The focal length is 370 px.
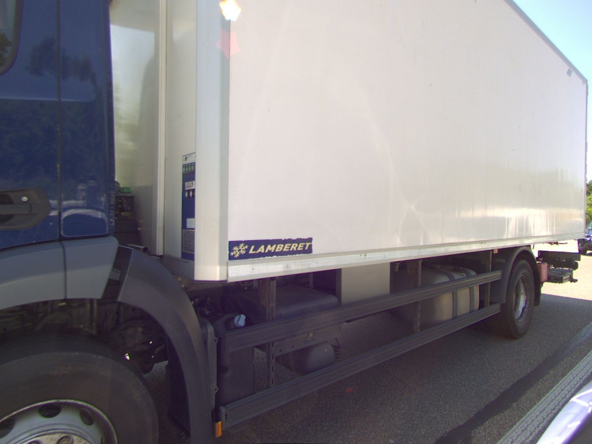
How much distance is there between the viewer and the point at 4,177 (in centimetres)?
136

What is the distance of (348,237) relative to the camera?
2417 mm

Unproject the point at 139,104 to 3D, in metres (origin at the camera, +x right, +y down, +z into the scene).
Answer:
(-0.72, -0.52, 1.67)

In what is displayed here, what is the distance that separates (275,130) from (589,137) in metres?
7.06

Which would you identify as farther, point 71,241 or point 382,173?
point 382,173

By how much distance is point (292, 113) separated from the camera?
1966 mm

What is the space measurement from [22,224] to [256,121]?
103 cm

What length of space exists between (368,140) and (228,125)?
1.07 meters

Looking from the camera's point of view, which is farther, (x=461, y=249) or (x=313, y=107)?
(x=461, y=249)

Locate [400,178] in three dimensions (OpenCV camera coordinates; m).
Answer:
(0.81, -0.32, 2.85)

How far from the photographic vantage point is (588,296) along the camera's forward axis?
7334 mm

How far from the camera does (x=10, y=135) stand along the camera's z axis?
53.7 inches

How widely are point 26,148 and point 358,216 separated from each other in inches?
73.9

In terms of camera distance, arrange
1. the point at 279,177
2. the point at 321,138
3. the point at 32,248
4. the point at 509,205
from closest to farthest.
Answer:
the point at 32,248
the point at 279,177
the point at 321,138
the point at 509,205

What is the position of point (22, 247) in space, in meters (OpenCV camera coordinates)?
(-1.04, 0.09, 1.38)

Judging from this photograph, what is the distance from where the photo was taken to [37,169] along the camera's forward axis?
55.1 inches

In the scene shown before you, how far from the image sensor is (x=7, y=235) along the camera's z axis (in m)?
1.35

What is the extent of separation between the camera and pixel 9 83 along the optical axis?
1349 mm

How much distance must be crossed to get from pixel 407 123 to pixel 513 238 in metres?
2.33

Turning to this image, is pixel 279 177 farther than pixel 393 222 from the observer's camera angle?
No

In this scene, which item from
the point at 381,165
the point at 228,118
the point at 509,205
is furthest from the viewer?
the point at 509,205

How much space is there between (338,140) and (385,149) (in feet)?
1.66

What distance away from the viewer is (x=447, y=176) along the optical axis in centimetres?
331
